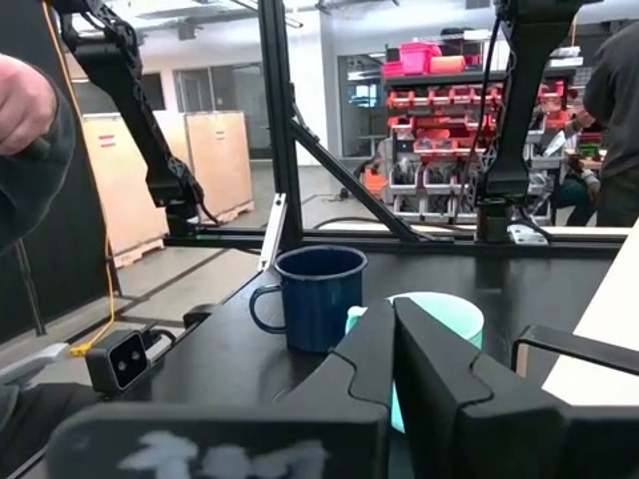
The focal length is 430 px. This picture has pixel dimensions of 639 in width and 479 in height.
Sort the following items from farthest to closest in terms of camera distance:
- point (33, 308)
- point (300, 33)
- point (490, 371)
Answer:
point (300, 33) > point (33, 308) > point (490, 371)

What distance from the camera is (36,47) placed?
8.154 ft

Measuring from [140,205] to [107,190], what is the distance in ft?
0.949

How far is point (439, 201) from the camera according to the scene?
2.142 meters

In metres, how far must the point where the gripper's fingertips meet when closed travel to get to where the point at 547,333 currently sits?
0.052

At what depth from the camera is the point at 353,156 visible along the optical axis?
473.4 cm

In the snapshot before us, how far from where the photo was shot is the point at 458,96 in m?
1.959

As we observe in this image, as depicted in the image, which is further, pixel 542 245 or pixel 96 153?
pixel 96 153

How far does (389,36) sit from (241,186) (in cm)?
225.1

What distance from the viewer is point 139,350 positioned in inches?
17.05

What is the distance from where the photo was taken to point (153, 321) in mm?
2486

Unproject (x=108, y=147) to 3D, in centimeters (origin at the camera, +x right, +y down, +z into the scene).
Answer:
(-142.1, -62.6, 299.0)

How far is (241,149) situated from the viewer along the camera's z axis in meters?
3.732

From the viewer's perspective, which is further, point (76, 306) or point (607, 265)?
point (76, 306)

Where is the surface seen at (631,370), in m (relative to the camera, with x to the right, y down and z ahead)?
(0.080, 0.033, 0.103)

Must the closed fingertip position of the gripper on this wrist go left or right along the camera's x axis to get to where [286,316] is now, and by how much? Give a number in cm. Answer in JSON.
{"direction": "left", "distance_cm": 5.2}

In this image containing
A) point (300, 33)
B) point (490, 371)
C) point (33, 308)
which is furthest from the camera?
point (300, 33)

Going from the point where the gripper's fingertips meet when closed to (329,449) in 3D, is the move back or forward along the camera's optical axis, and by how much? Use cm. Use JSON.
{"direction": "back", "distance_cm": 7.3}

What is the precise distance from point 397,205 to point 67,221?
75.60 inches

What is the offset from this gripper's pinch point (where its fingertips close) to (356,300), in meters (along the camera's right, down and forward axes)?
(0.021, 0.045, 0.346)

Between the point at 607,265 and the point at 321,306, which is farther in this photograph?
the point at 607,265

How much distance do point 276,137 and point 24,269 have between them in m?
2.250

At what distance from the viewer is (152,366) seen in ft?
1.473

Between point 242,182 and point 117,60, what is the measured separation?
3133 mm

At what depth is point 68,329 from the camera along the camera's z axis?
2.474 meters

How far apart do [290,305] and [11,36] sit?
2.748 meters

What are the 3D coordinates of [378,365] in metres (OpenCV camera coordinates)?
(0.010, 0.020, 0.068)
